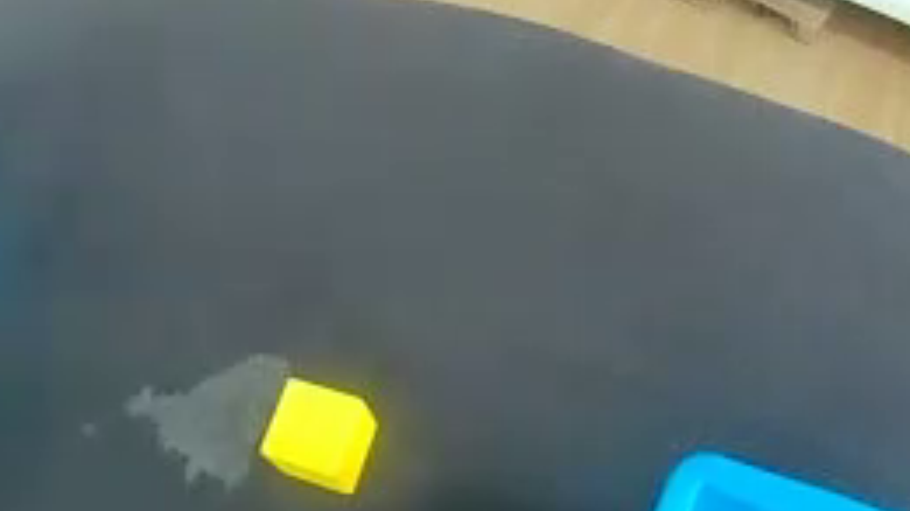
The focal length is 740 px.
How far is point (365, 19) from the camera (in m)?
0.39
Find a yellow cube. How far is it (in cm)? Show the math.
Position in the image: (320, 439)
Opposite edges: (270, 418), (366, 450)
Apparent size = √((366 - 270)² + (450 - 418)²) = 101 px
Physical size ≈ 3.7 cm
Depth = focal length · physical size / apparent size = 740 · 3.7 / 101 = 27.1 cm
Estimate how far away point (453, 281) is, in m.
0.31
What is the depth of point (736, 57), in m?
1.31
